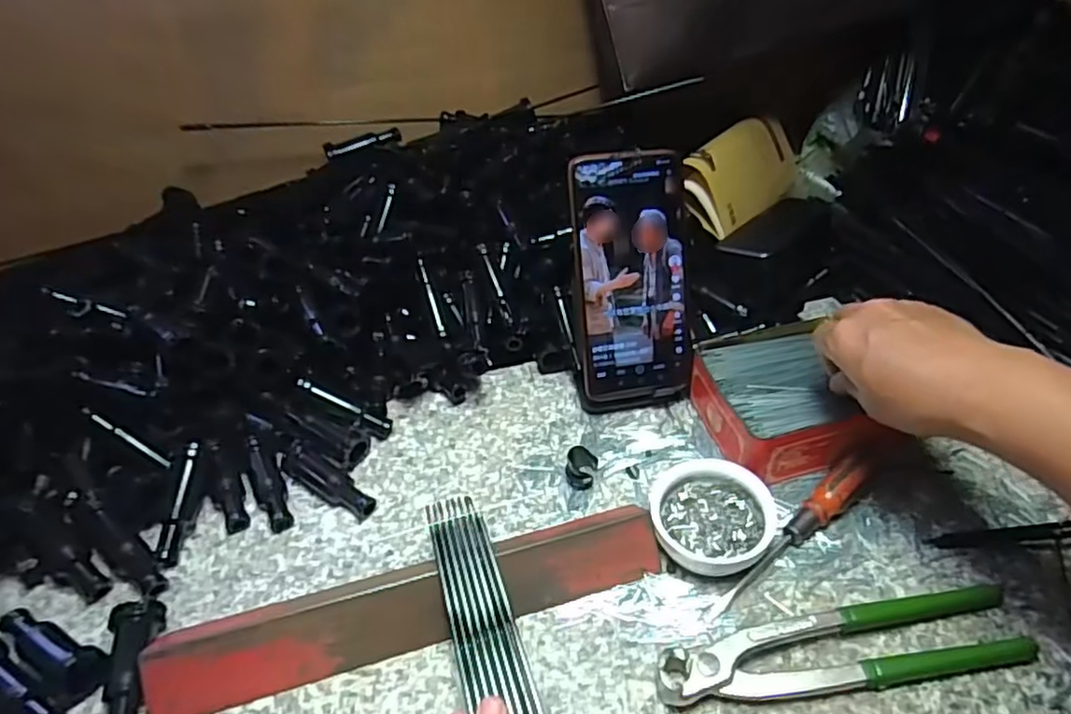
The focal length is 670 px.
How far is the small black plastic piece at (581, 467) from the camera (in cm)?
42.9
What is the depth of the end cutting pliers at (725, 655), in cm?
34.6
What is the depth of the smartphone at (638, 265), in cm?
45.6
